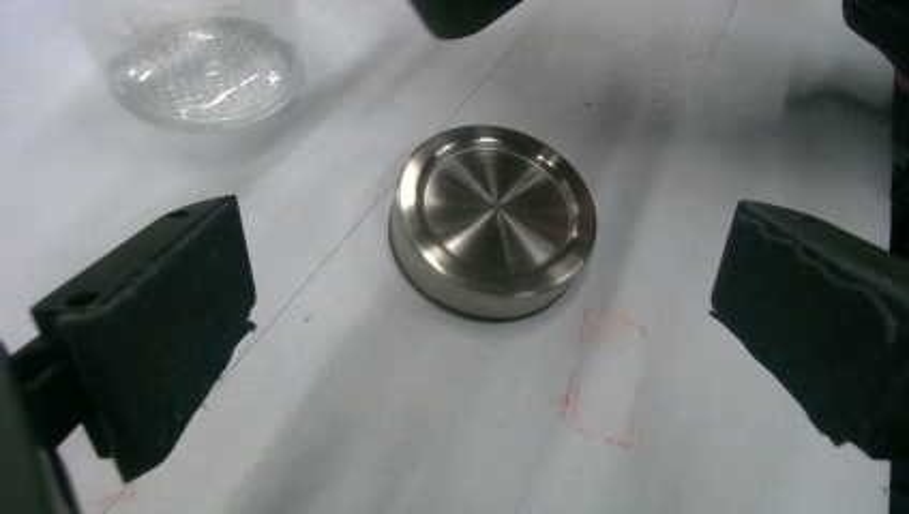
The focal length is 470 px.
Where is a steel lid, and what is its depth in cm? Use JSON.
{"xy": [492, 221], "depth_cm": 15.8}
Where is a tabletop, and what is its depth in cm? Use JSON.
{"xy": [322, 429], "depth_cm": 13.3}
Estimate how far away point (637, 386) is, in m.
0.157
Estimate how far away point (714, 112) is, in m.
0.238
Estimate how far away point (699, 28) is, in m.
0.275
